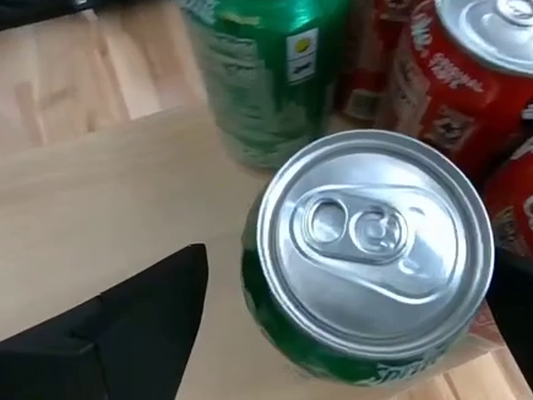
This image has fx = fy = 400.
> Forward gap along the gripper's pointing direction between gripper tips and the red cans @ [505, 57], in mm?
26 mm in the pointing direction.
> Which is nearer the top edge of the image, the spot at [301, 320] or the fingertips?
The fingertips are nearer the top of the image than the spot at [301, 320].
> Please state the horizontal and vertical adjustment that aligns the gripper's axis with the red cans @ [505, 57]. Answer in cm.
Go 4.5 cm right and 5.2 cm up.
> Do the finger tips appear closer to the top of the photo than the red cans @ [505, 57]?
No.
